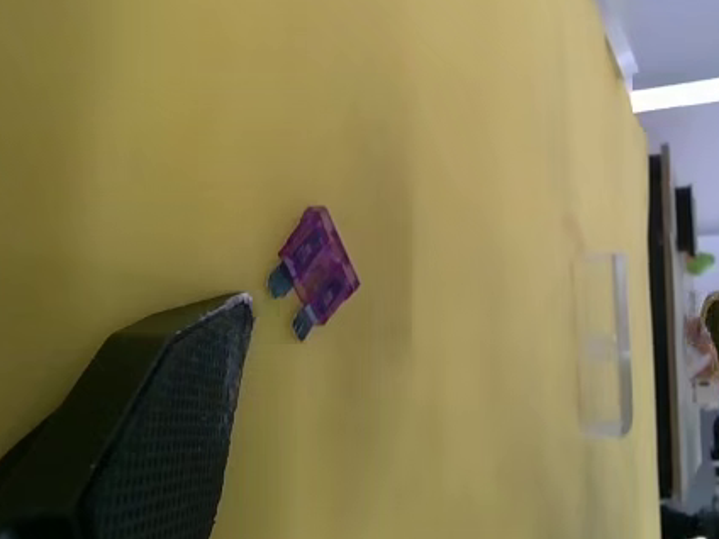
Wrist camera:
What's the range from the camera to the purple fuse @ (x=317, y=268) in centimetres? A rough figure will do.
12 centimeters
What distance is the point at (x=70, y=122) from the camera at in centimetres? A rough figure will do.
8 centimeters
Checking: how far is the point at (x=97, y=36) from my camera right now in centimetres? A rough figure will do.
9 centimeters
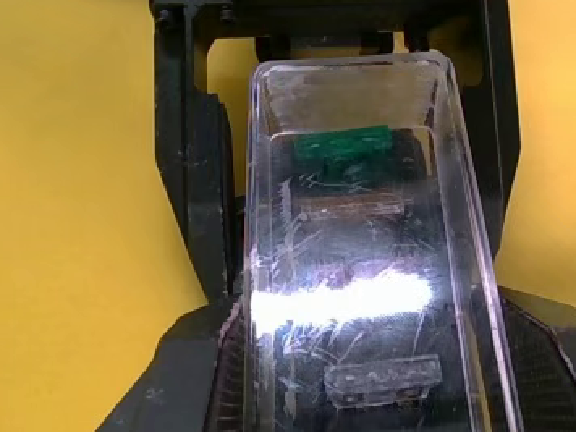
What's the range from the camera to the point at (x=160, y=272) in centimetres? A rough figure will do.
14 centimeters
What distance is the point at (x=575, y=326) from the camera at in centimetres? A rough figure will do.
8 centimeters
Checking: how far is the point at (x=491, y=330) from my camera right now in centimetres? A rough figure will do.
9 centimeters
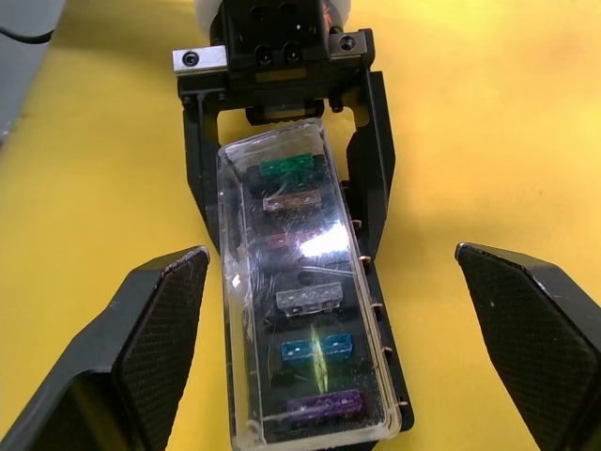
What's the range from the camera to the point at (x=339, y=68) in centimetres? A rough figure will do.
14 centimeters
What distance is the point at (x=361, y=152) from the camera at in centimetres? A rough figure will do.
14 centimeters
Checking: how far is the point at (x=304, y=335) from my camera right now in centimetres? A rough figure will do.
10 centimeters
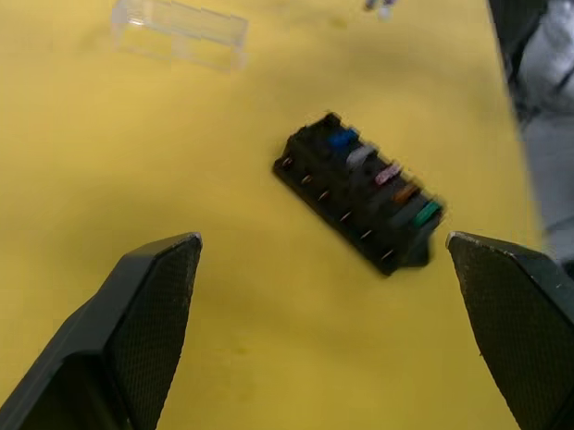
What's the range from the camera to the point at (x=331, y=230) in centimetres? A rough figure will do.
22 centimeters
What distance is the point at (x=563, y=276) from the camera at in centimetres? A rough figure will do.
7 centimeters
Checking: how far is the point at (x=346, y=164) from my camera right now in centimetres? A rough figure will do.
21 centimeters
